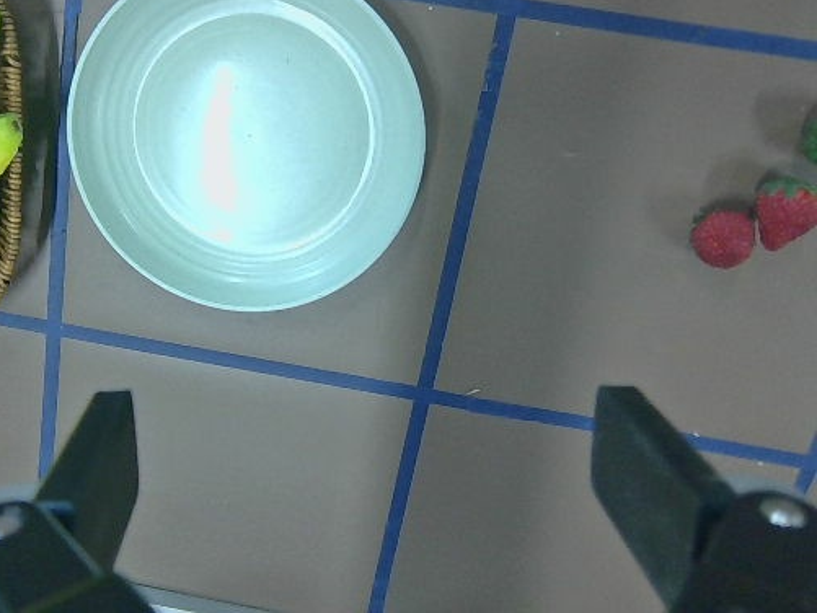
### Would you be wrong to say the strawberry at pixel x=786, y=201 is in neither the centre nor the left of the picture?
no

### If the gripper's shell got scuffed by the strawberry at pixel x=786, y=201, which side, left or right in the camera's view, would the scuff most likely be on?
right

